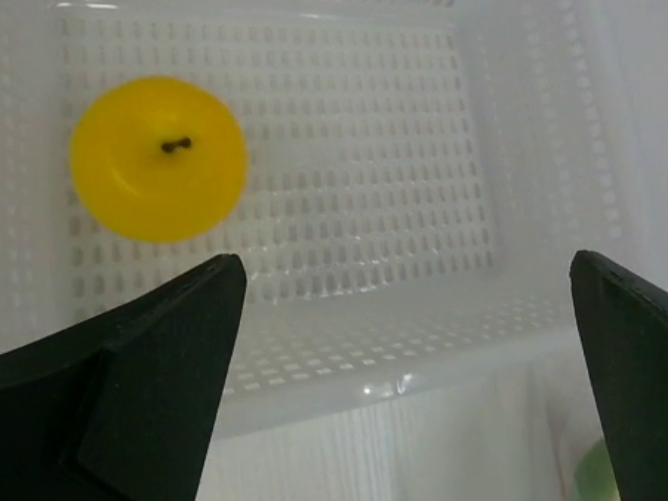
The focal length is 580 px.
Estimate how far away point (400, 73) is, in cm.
39.9
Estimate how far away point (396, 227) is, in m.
0.372
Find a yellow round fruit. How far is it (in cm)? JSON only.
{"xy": [159, 147], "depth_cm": 25.3}
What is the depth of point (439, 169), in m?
0.394
